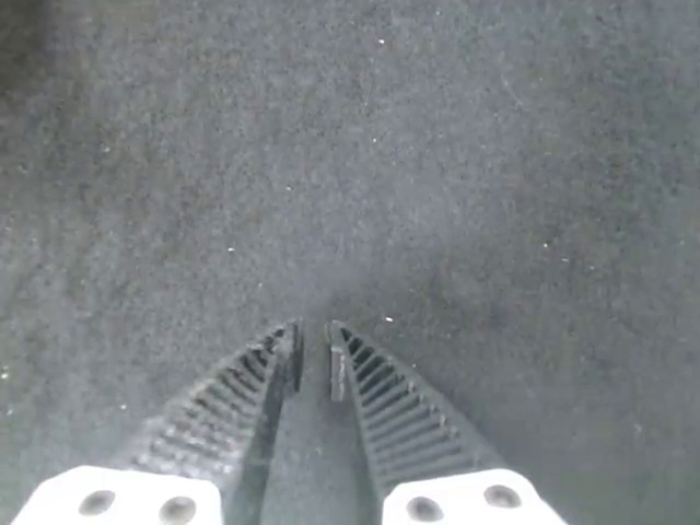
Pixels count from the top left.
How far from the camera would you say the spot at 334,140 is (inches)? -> 5.7 inches
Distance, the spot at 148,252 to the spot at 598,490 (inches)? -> 5.7 inches
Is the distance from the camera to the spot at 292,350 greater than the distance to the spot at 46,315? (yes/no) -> no
